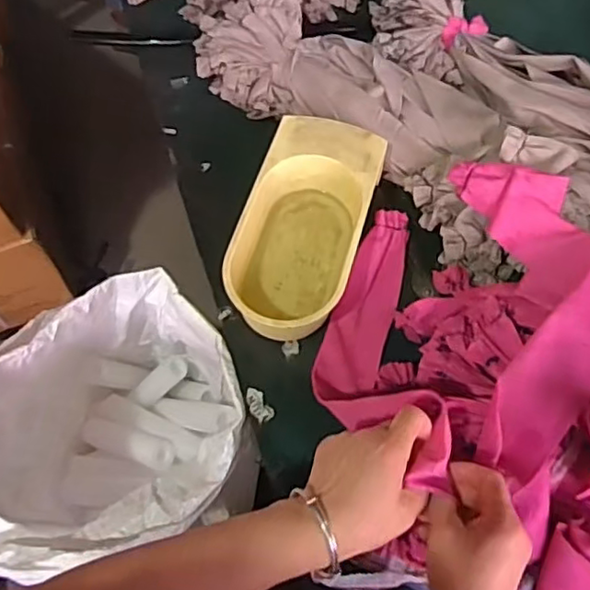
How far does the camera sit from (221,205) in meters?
0.878

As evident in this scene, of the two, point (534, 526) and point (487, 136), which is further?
point (487, 136)

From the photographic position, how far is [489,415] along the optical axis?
59.7cm

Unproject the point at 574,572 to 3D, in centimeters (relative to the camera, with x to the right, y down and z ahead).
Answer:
(23.6, 23.0, 55.3)

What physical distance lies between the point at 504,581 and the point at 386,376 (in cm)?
28.0

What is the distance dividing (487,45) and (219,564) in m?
0.745

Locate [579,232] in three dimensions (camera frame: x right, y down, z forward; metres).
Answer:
(0.321, -0.072, 0.699)

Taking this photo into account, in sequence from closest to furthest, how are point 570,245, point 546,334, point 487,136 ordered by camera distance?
point 546,334
point 570,245
point 487,136

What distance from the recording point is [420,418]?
20.07 inches

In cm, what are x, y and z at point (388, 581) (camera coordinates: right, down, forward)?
(9.2, 27.6, 64.5)

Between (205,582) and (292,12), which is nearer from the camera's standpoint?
(205,582)

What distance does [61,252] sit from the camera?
1.375 meters

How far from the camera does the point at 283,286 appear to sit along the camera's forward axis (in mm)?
786

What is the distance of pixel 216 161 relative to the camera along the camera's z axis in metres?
0.876

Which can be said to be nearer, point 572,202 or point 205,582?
point 205,582

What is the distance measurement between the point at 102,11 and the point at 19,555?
56.57 inches

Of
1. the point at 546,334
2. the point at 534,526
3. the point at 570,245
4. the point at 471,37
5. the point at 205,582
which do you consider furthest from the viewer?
the point at 471,37

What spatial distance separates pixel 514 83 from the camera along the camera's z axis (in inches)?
30.68

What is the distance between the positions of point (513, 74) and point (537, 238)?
252 mm

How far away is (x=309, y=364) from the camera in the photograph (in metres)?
0.754

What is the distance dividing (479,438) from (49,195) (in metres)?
1.129

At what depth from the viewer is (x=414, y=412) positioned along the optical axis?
0.511 metres

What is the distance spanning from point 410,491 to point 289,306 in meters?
0.321
